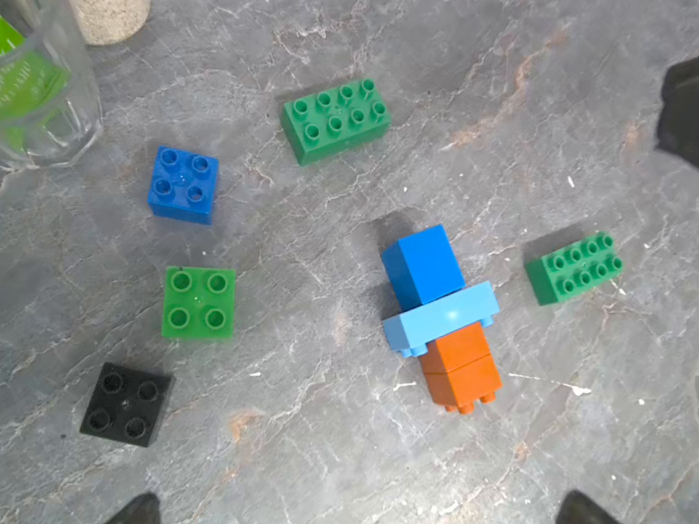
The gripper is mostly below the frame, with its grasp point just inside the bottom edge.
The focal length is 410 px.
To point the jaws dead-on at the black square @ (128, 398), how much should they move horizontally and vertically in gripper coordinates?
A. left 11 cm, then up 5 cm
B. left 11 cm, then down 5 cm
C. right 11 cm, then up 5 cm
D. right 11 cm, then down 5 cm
B
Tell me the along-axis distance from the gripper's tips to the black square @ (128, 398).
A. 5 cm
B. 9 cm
B
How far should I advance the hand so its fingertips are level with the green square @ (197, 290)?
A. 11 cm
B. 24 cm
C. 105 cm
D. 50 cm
A
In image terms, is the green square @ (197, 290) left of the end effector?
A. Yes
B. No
A
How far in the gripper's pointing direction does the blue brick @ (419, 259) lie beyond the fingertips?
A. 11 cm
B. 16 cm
B
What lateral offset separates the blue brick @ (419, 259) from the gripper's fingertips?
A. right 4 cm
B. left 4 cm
A
